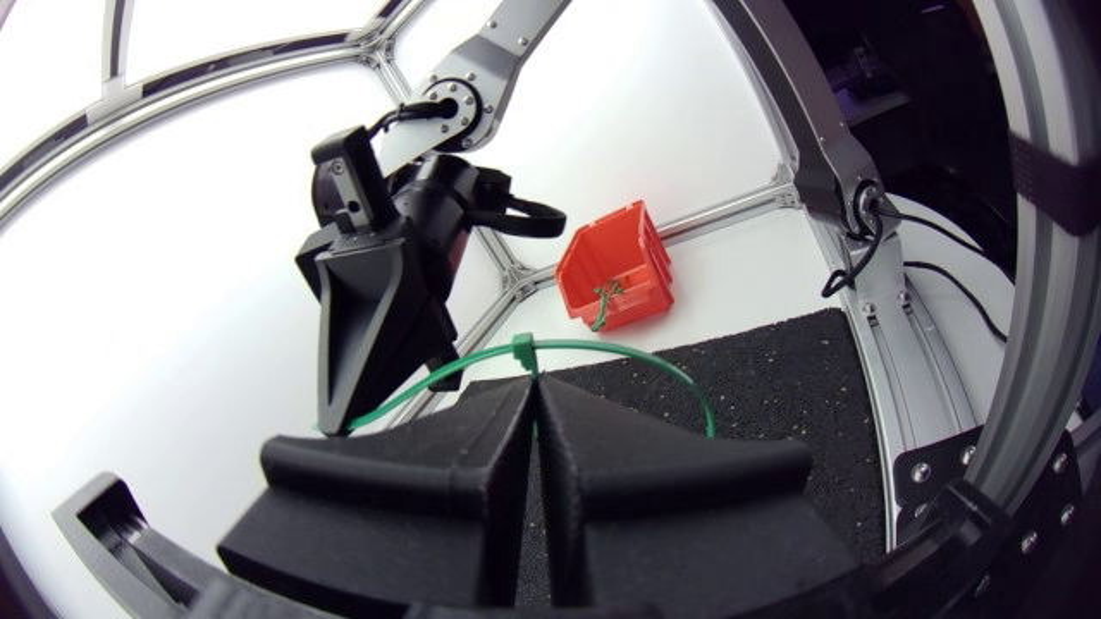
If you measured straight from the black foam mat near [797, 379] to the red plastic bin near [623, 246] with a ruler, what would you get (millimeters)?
About 463 mm.
